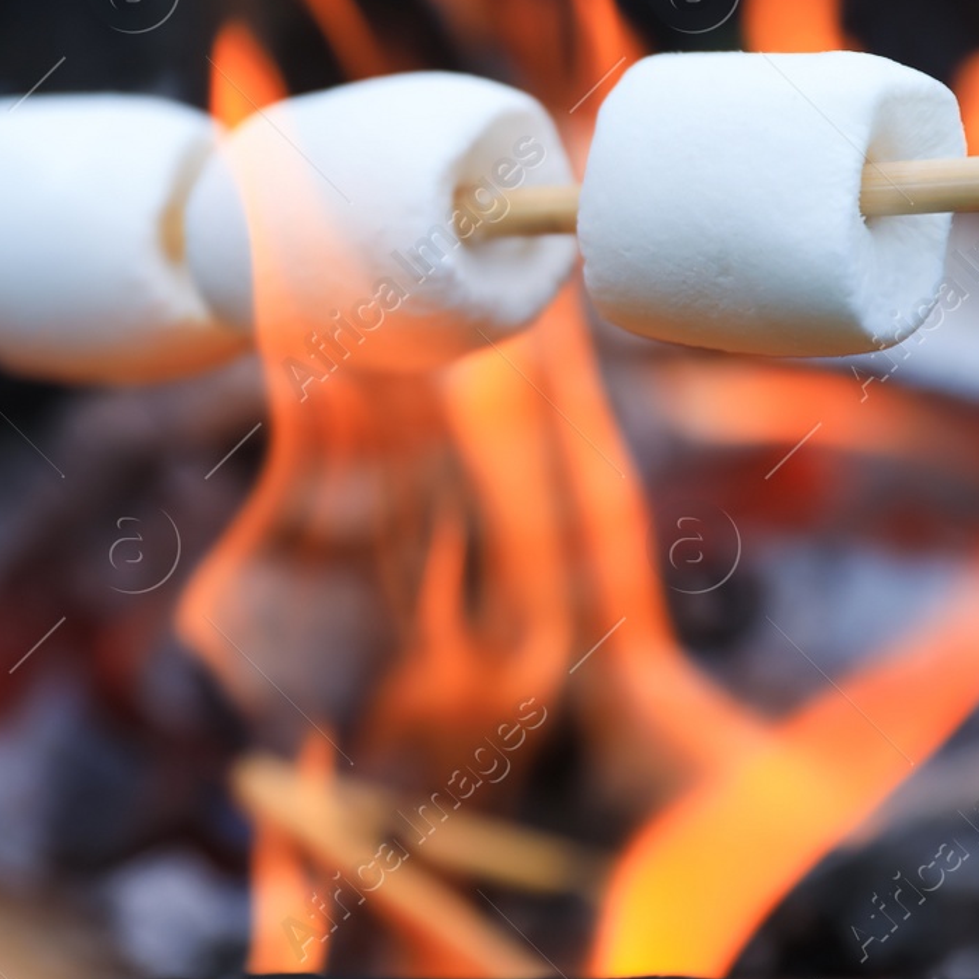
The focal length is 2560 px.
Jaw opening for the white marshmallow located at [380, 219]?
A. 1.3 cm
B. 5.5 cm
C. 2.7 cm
C. 2.7 cm
